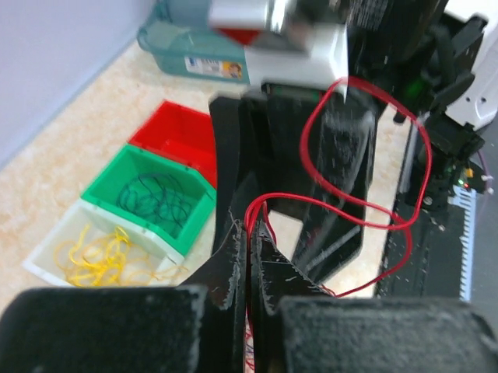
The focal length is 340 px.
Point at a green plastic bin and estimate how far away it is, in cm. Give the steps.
Location: (149, 189)
Edges: (107, 166), (204, 221)
Size in the image = sqrt((204 - 107)^2 + (221 - 166)^2) = 112 px
True size: about 18.3 cm
Depth = focal length * true size / size in the image = 340 * 18.3 / 112 = 55.6 cm
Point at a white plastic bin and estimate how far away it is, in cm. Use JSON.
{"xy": [85, 214], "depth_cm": 51.3}
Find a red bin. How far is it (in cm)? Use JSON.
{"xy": [174, 135], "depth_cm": 67.1}
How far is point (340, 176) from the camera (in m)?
0.168
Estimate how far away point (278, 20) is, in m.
0.136
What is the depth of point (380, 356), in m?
0.030
